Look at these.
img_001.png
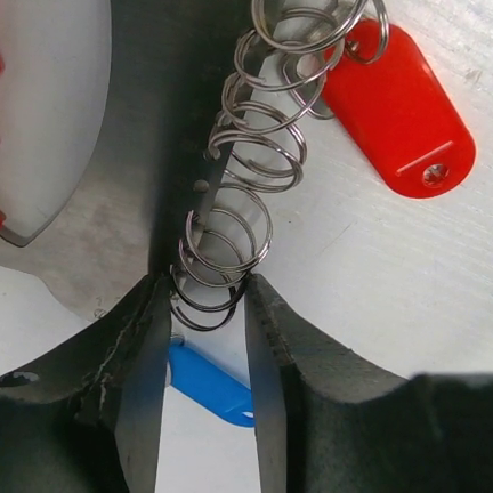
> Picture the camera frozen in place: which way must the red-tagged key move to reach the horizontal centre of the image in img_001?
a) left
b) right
a
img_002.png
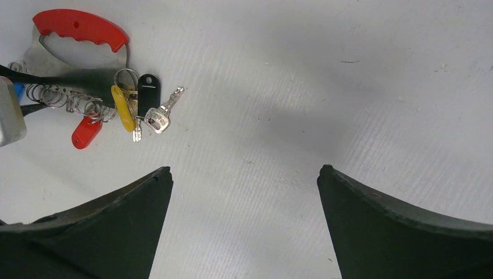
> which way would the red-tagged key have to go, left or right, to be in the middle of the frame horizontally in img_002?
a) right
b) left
a
